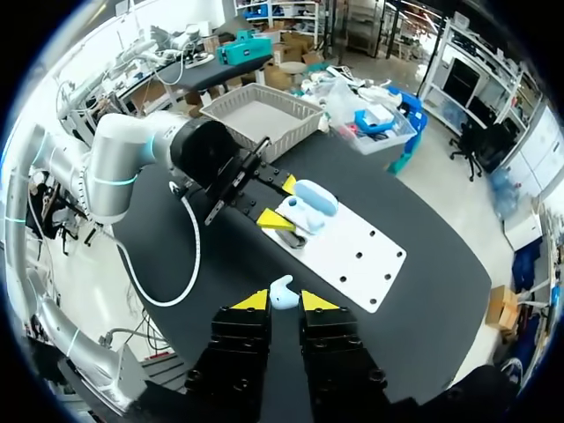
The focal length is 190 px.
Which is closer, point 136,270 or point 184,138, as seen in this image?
point 184,138

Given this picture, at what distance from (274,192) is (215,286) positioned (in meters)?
0.253

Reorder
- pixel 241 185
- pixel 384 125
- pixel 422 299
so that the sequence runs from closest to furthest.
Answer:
pixel 241 185
pixel 422 299
pixel 384 125

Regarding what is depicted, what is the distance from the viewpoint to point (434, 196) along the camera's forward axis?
1.311 m

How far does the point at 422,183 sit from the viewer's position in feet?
4.491

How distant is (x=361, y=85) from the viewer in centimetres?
97.8

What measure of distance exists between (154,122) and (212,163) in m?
0.190

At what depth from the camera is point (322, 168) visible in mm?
467

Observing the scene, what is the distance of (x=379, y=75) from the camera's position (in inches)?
98.96

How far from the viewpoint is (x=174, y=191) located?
24.0 cm

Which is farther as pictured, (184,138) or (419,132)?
(419,132)

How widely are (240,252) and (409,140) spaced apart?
1.335 m

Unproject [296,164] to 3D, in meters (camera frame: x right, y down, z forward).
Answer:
(0.028, -0.150, 0.475)

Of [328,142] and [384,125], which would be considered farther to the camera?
[384,125]

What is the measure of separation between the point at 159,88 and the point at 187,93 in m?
1.043

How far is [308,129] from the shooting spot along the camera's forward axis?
497mm

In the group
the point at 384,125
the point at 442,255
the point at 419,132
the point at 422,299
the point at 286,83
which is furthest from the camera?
the point at 286,83

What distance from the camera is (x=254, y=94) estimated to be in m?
0.602

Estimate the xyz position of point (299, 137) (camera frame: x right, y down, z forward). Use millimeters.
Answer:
(38, -240, 490)

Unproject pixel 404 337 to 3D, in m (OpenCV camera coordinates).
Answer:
(0.259, 0.253, 0.285)

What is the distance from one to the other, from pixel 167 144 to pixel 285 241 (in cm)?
27.0

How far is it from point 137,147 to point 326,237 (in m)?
0.407

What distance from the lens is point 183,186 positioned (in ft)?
0.805
